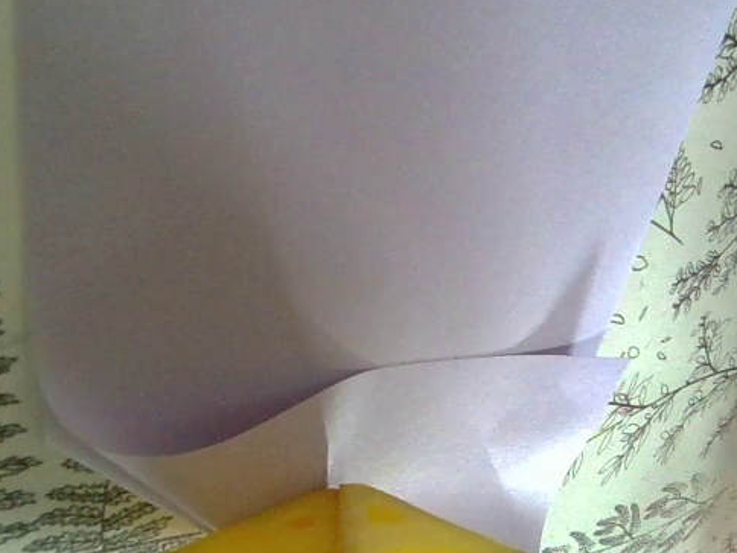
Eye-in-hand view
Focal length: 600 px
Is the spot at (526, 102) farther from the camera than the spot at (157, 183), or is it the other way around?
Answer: The spot at (526, 102)
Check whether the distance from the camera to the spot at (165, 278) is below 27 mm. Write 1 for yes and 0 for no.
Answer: 0
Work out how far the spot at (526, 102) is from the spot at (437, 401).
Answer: 47 mm
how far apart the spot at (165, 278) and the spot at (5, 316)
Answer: 16 mm
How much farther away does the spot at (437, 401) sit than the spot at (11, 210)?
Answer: 45 mm
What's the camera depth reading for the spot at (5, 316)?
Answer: 54 mm
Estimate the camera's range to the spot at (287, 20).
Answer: 61 mm
